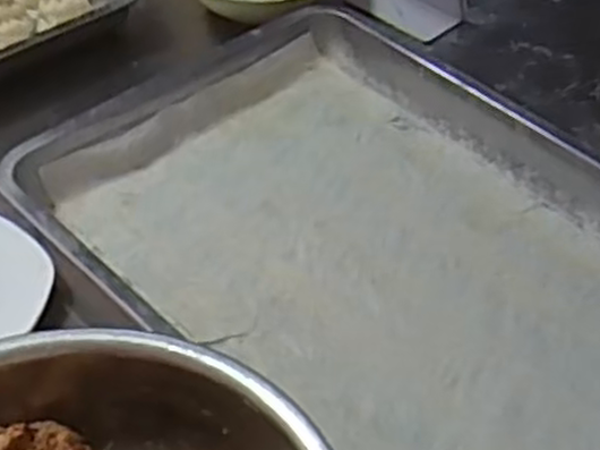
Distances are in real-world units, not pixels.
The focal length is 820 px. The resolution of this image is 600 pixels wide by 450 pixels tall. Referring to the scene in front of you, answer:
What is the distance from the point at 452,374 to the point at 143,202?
269mm

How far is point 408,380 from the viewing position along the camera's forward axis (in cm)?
52.4

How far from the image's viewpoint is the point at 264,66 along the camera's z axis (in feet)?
2.370

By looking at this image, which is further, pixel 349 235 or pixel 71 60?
pixel 71 60

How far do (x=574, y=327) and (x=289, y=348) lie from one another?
19.8 cm

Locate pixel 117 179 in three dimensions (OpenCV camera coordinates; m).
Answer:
(-0.139, -0.034, 0.656)

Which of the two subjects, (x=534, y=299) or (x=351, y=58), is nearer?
(x=534, y=299)

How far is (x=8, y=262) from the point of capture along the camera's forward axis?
0.589m

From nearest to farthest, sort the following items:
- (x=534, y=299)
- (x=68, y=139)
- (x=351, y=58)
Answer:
(x=534, y=299), (x=68, y=139), (x=351, y=58)

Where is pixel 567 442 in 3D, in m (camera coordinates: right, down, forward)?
(0.165, 0.134, 0.487)

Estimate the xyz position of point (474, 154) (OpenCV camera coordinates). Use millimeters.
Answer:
(143, -57, 669)

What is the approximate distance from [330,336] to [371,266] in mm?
69

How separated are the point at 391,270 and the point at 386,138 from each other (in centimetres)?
13.8

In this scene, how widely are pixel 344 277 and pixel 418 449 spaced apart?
0.469 feet

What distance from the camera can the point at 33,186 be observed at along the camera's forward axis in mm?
614

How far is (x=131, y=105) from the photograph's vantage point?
2.171ft

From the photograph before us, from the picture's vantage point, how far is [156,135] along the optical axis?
67.3cm

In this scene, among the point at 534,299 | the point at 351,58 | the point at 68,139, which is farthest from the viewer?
the point at 351,58

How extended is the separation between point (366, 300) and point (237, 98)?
23.3cm

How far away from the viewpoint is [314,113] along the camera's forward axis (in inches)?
27.97

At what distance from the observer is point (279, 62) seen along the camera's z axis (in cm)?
73.2

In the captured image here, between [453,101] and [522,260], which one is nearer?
[522,260]

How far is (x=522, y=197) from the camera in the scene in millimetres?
636
